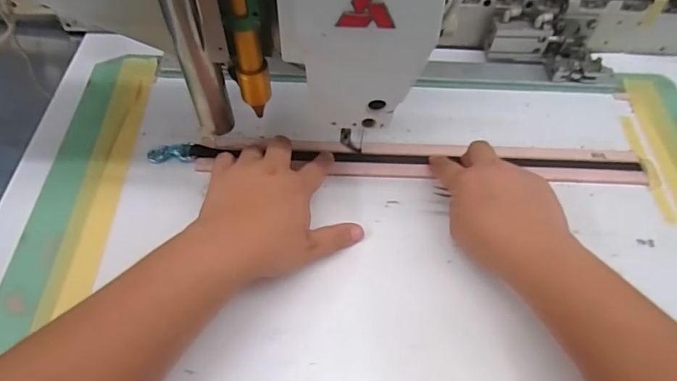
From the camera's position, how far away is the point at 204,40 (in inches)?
12.92

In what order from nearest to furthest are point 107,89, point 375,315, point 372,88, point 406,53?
1. point 406,53
2. point 372,88
3. point 375,315
4. point 107,89

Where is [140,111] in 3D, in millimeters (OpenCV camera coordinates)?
(-221, -88, 495)

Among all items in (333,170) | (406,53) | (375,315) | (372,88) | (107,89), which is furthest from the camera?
(107,89)

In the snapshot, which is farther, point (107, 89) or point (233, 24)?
point (107, 89)

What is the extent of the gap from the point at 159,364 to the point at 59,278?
15.6 centimetres

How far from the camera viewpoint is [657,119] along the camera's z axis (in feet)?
1.71

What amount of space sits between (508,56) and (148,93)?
1.414ft

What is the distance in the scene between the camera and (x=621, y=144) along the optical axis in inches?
19.57

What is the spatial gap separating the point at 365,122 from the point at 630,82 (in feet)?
1.26

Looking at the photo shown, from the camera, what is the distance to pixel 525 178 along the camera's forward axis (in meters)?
0.38

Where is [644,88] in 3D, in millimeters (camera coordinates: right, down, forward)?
(375, -125, 546)

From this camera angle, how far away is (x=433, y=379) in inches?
14.18

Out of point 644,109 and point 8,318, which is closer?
point 8,318

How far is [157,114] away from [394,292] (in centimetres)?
32.4

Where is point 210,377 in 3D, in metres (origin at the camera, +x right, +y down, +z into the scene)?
(-0.101, 0.148, 0.352)

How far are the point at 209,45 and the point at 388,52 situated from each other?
0.13 meters

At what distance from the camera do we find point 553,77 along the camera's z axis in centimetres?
53.4

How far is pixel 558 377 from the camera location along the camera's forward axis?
0.35 metres

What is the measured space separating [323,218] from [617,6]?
433mm

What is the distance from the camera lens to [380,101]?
1.200ft

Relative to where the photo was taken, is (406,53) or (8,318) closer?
(406,53)

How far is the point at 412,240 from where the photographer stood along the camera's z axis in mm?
421
